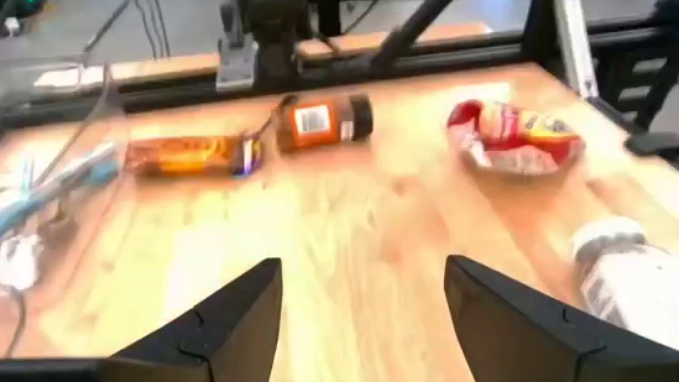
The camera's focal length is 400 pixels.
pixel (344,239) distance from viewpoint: 33.5 cm
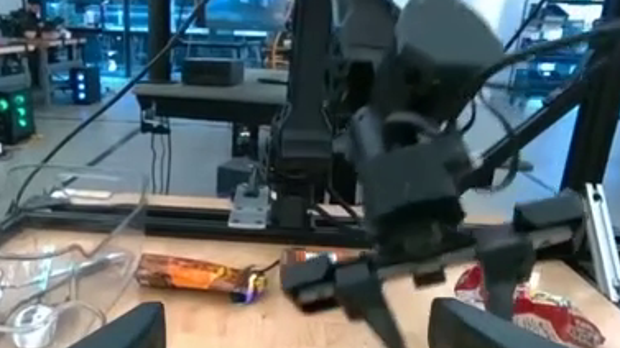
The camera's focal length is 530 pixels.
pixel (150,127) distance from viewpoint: 116.0 cm
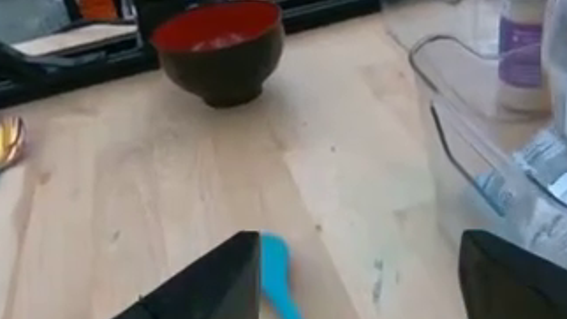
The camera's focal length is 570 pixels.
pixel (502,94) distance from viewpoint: 41.1 cm
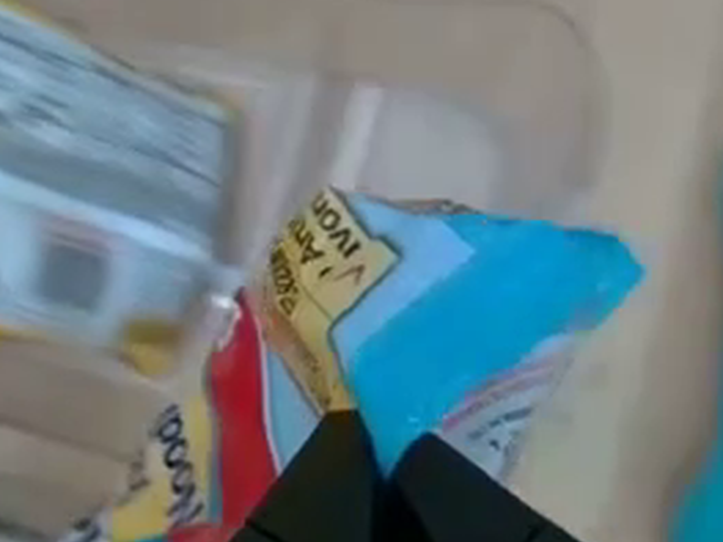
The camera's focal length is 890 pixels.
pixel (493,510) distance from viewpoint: 7.8 cm
